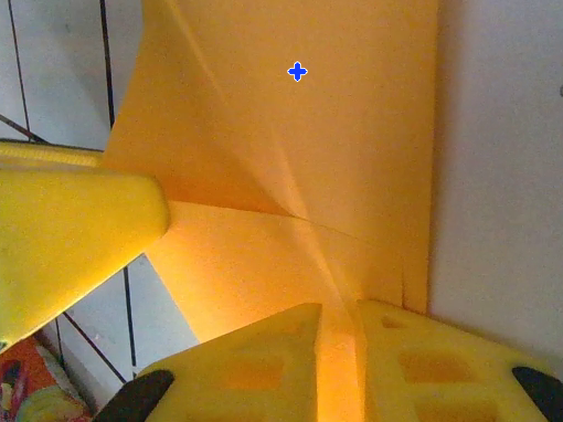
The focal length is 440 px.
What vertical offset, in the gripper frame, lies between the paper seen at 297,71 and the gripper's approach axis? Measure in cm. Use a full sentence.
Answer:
In the gripper frame, the vertical correction needed to align with the paper seen at 297,71 is 4.9 centimeters up.
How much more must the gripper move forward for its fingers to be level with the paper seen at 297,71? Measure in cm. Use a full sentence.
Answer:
In the gripper's forward direction, the gap from the tips to the paper seen at 297,71 measures 2.3 centimeters.
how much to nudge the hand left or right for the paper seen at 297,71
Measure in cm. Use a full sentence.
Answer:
The side offset from the fingertips to the paper seen at 297,71 works out to 0.9 centimeters left.
